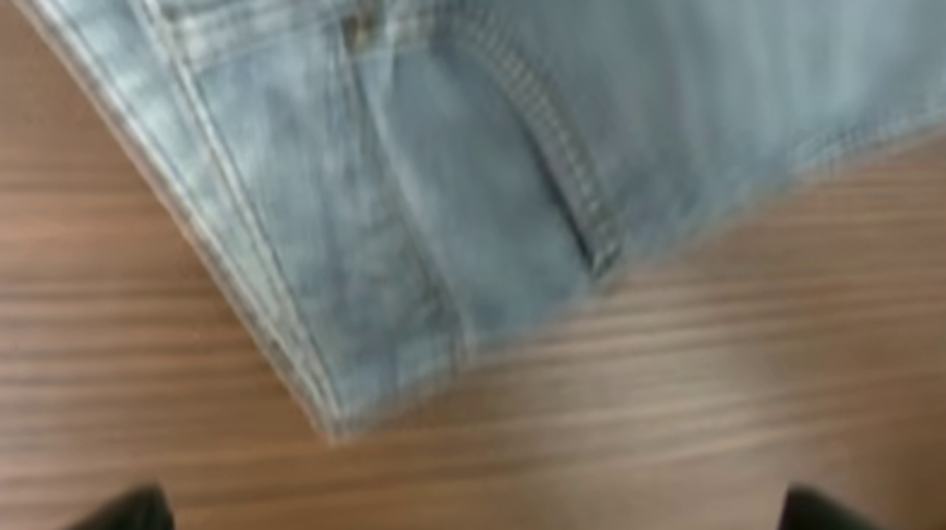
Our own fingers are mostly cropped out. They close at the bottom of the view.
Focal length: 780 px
What's the camera depth reading for the denim near (466,46)? I need it in cm. Round it. Answer in a sentence.
I'd say 21 cm.
Tell me whether the hand should shift up or down, as the wrist camera sees it, to point at the denim near (466,46). Answer in a sentence.
Shift up, then it points at the denim near (466,46).
